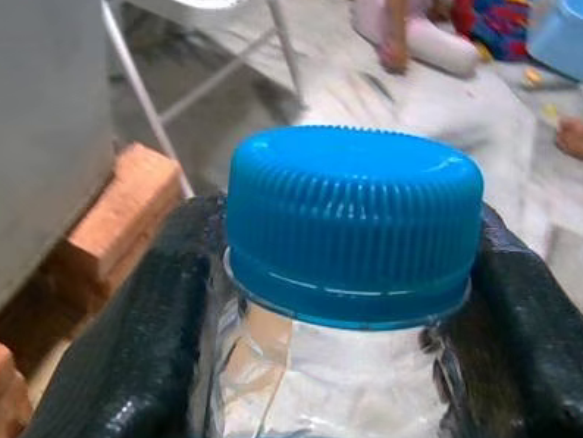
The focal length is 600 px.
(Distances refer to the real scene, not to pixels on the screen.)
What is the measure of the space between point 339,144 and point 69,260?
31.96 inches

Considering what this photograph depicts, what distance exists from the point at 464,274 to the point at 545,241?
1.25 m

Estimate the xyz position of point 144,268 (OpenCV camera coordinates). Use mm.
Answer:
(-18, 6, 74)

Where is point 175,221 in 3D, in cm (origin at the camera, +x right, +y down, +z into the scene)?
(-1.7, 0.0, 8.9)

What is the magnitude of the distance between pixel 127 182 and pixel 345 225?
2.747 ft

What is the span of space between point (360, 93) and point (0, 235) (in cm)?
95.6

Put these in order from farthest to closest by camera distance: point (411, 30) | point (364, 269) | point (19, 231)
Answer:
point (411, 30), point (19, 231), point (364, 269)

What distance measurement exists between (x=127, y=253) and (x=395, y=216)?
0.83 meters

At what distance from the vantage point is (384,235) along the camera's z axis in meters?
0.06

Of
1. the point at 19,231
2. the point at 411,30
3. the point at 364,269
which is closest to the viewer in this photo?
the point at 364,269

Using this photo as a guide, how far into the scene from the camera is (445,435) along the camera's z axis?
78 millimetres

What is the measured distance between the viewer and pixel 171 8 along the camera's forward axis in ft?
2.71

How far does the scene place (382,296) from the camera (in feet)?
0.21

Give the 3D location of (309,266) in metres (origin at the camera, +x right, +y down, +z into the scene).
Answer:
(0.002, 0.005, 0.065)

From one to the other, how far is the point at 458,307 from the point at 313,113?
50.22 inches

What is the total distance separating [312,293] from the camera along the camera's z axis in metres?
0.07

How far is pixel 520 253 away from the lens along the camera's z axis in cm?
7.8

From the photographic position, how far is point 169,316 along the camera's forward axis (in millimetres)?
64

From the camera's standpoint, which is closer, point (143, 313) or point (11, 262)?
point (143, 313)

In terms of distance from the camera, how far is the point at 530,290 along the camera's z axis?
0.07 metres

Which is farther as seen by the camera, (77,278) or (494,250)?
(77,278)

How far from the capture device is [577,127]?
138.5cm
